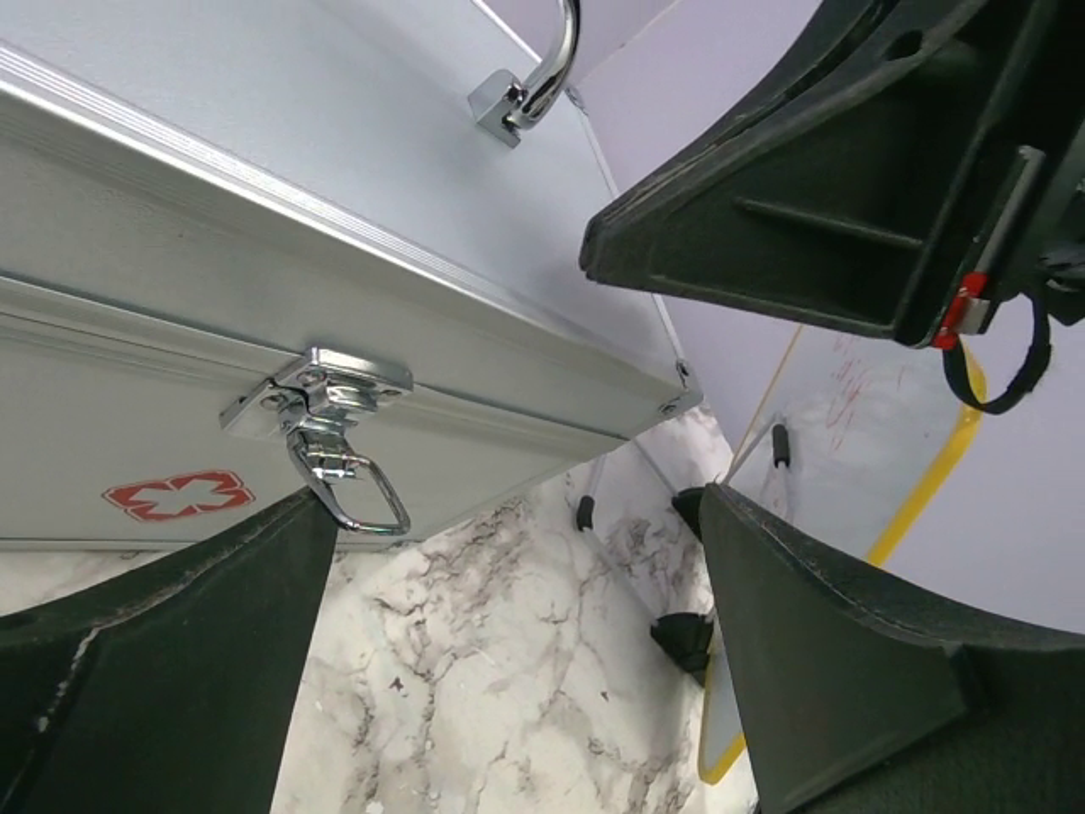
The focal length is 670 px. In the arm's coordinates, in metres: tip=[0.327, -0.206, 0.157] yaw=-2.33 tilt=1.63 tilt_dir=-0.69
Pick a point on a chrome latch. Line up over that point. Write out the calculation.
Chrome latch: at (326, 390)
Spot straight below the gripper: (193, 677)
Error right in the picture ≈ -0.041 m (as if seen from straight overhead; perspective puts the point's pixel right of the landing spot)
Error up in the picture ≈ 0.017 m
Picture right, in the arm's axes = (cos(yaw), sin(yaw)) = (cos(-2.33), sin(-2.33)) = (-0.688, -0.725)
Picture up, in the arm's axes = (-sin(yaw), cos(yaw)) = (0.725, -0.688)
Move = error right × picture right + error up × picture up = -0.041 × (-0.688, -0.725) + 0.017 × (0.725, -0.688) = (0.041, 0.018) m
New position = tip + move = (0.327, -0.206) + (0.041, 0.018) = (0.368, -0.188) m
Distance to move = √(0.041² + 0.018²) = 0.045 m
Lined up before moving (within 0.02 m)? 0.045 ≥ 0.02, so no
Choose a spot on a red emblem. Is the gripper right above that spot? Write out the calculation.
Red emblem: at (200, 492)
Spot straight below the gripper: (193, 677)
Error right in the picture ≈ -0.036 m
Error up in the picture ≈ 0.031 m
Picture right, in the arm's axes = (cos(yaw), sin(yaw)) = (cos(-2.33), sin(-2.33)) = (-0.688, -0.725)
Picture up, in the arm's axes = (-sin(yaw), cos(yaw)) = (0.725, -0.688)
Move = error right × picture right + error up × picture up = -0.036 × (-0.688, -0.725) + 0.031 × (0.725, -0.688) = (0.047, 0.005) m
New position = tip + move = (0.327, -0.206) + (0.047, 0.005) = (0.374, -0.201) m
Distance to move = √(0.047² + 0.005²) = 0.047 m
Lined up (within 0.02 m)? 0.047 ≥ 0.02, so no
